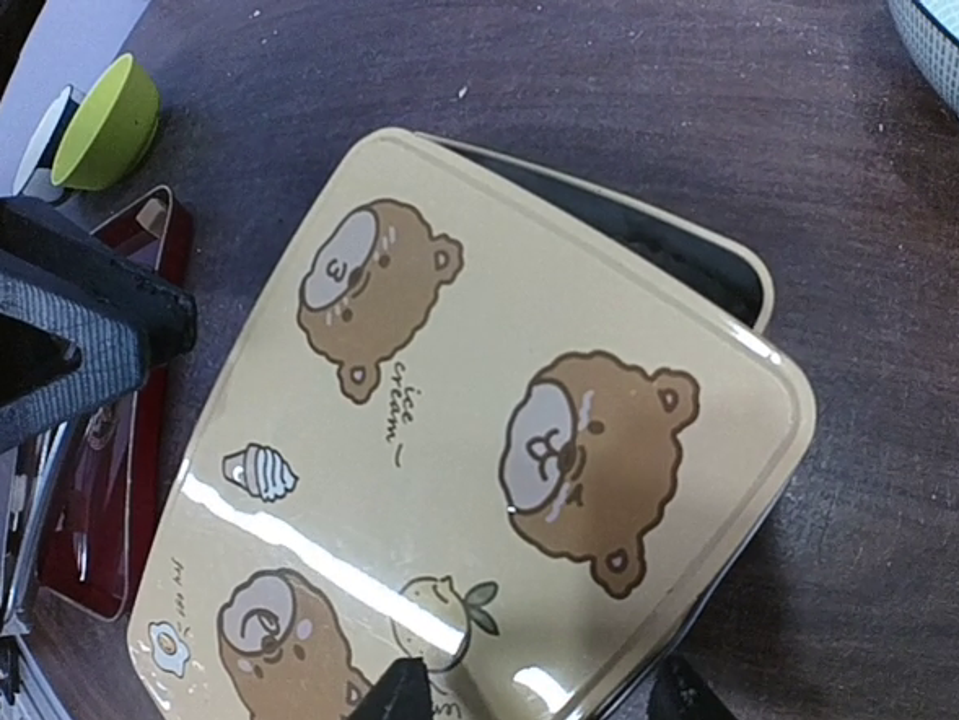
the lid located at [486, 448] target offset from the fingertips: Left: 10 mm, up: 36 mm, forward: 26 mm.
